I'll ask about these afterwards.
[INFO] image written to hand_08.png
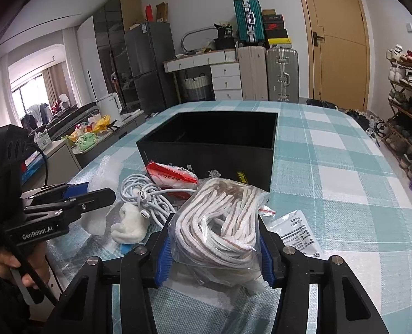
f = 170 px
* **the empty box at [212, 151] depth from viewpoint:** 17.7 cm
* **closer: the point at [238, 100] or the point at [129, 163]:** the point at [129, 163]
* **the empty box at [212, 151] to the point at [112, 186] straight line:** 11.7 cm
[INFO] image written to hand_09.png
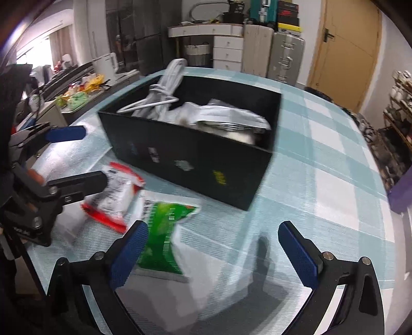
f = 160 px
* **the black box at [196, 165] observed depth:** 12.3 cm
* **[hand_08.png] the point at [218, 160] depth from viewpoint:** 18.1 cm
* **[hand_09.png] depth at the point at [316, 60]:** 128.3 cm
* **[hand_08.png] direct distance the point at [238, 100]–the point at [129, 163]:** 45.1 cm
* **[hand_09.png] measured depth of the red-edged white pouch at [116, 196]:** 12.2 cm
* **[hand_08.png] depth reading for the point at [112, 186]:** 16.9 cm
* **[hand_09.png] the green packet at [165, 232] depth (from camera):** 11.7 cm
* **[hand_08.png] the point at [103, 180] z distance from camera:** 16.3 cm
